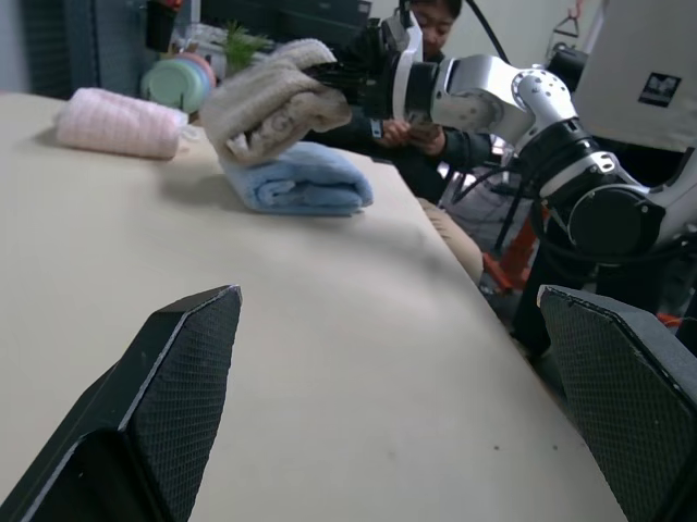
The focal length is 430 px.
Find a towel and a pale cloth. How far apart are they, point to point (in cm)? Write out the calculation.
Towel: pixel (310, 179), depth ≈ 46.1 cm
Pale cloth: pixel (100, 120), depth ≈ 48.8 cm
Difference across the image ≈ 25.6 cm
Depth difference = 48.8 - 46.1 = 2.7 cm
Total distance = √(difference across the image² + depth difference²) = √(25.6² + 2.7²) = 25.7 cm
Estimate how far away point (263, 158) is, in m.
0.422
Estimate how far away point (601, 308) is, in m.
0.078
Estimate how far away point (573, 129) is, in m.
0.356
